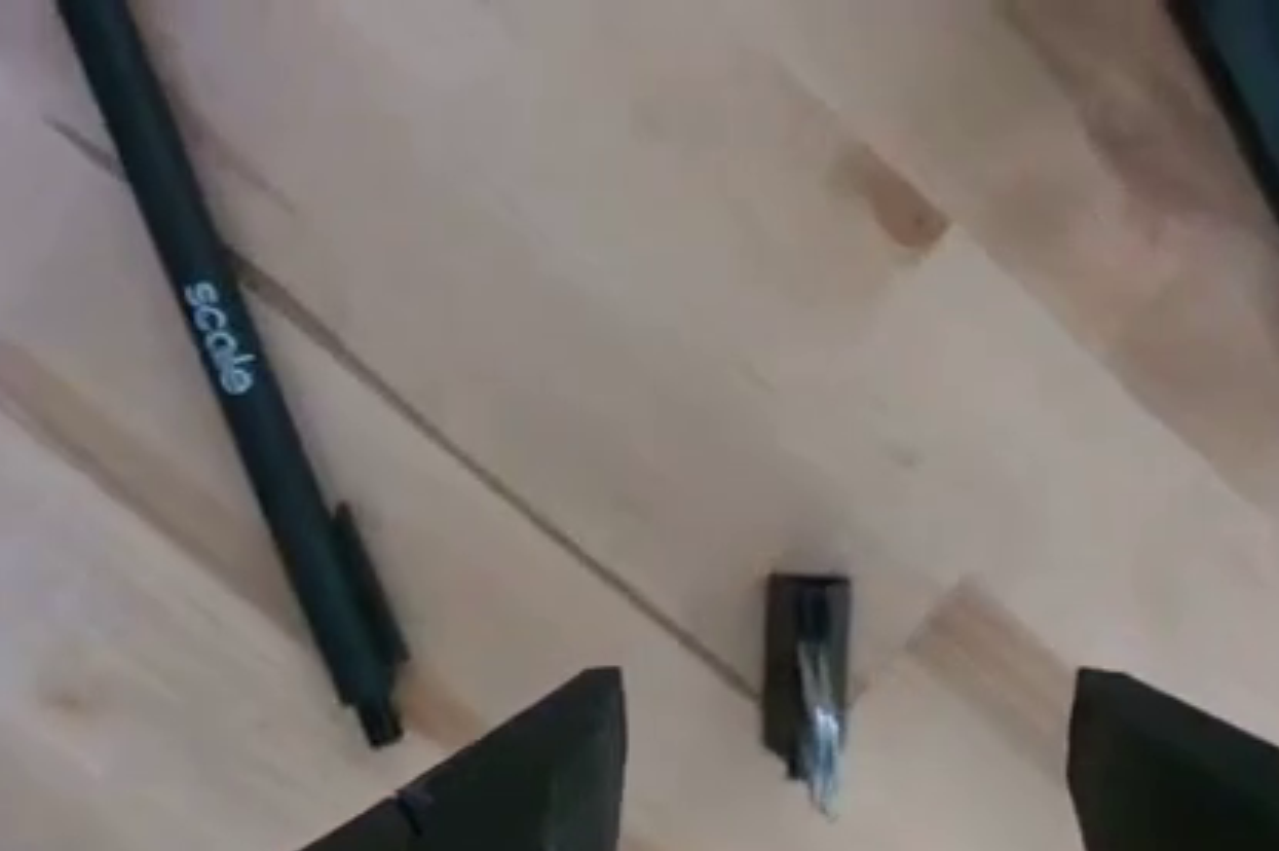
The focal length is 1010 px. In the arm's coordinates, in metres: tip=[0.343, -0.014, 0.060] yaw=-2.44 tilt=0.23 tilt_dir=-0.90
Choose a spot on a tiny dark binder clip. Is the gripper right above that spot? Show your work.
Tiny dark binder clip: at (809, 667)
Spot straight below the gripper: (831, 604)
Offset right in the image ≈ -0.004 m
Offset up in the image ≈ -0.011 m
Image right, in the arm's axes = (cos(yaw), sin(yaw)) = (cos(-2.44), sin(-2.44)) = (-0.764, -0.645)
Image up, in the arm's axes = (-sin(yaw), cos(yaw)) = (0.645, -0.764)
Move = offset right × image right + offset up × image up = -0.004 × (-0.764, -0.645) + (-0.011) × (0.645, -0.764) = (-0.004, 0.011) m
Goal = tip + move = (0.343, -0.014) + (-0.004, 0.011) = (0.339, -0.003) m
Length of the move = √((-0.004)² + 0.011²) = 0.012 m
Lined up (within 0.02 m)? 0.012 < 0.02, so yes
